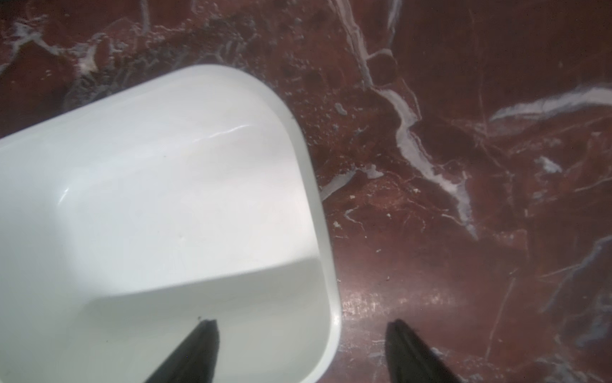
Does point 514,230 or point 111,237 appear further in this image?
point 111,237

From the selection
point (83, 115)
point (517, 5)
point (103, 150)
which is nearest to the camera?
point (83, 115)

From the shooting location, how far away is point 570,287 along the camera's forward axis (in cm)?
16.2

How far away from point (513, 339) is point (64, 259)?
1.178 feet

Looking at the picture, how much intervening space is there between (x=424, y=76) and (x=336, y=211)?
0.101 m

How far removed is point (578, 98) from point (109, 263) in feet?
1.173

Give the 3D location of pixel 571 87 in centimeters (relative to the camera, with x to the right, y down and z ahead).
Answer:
(16.0, -5.8, 15.0)

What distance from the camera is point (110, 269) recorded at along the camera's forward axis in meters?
0.206

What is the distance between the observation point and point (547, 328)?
0.167m

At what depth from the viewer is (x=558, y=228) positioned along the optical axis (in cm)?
15.9

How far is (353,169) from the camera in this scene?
0.172m

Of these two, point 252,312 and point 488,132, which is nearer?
point 488,132

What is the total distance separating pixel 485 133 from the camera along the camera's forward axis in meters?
0.159

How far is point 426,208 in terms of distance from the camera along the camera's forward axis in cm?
16.9

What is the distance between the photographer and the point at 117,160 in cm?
19.3

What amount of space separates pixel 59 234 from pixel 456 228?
319 mm

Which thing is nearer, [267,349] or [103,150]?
[267,349]

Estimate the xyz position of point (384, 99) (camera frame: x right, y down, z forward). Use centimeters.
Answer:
(5.2, -5.7, 16.4)

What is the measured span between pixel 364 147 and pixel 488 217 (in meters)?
0.093

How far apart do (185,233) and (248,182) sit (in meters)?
0.067

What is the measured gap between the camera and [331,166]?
0.571ft

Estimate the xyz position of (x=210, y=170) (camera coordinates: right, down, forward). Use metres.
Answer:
(-0.073, -0.015, 0.182)

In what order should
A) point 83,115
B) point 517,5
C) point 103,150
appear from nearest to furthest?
point 83,115 → point 517,5 → point 103,150
